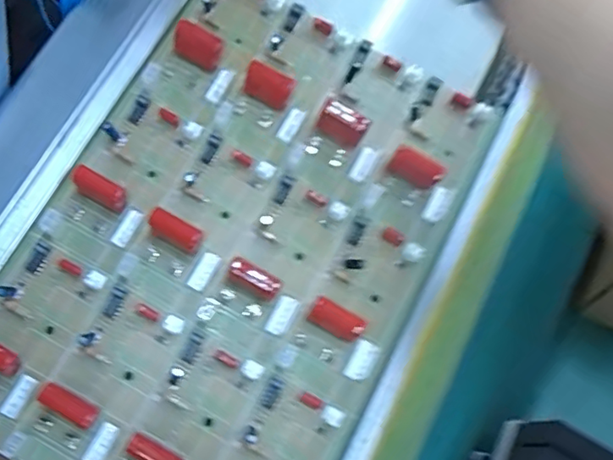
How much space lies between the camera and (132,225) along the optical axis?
0.898ft

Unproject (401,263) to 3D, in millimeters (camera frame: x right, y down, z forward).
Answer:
(48, 19, 303)

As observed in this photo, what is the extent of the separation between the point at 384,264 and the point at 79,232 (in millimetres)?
160

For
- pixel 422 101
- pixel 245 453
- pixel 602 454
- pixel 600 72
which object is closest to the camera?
pixel 600 72

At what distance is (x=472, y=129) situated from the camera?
0.341 meters

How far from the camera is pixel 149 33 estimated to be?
31.1 cm

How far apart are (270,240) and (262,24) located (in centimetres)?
13.3

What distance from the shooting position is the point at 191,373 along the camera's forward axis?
0.257m

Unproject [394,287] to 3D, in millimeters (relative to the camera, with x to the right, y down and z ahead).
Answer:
(45, 31, 299)

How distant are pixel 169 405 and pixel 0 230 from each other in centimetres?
12.1

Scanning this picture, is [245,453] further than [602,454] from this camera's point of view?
Yes

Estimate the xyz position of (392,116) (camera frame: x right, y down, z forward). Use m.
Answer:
(0.046, -0.063, 0.333)

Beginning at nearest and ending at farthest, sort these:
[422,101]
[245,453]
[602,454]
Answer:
[602,454] → [245,453] → [422,101]

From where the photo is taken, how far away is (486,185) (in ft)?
1.055

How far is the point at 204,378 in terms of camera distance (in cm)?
25.8

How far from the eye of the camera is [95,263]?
0.871 ft

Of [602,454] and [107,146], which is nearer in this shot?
[602,454]

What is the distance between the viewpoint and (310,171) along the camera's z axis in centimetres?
30.7

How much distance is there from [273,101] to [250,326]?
12.5cm

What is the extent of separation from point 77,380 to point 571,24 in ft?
0.765

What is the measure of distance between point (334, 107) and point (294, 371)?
5.50 inches

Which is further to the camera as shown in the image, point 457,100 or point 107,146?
point 457,100

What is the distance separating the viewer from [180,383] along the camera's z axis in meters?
0.254
